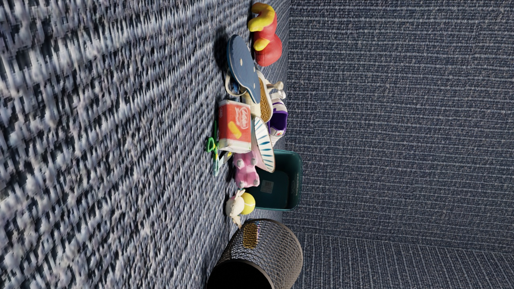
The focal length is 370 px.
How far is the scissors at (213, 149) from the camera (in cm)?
81.5
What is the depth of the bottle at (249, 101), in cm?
113.0
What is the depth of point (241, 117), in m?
0.947
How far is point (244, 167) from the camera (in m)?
1.003
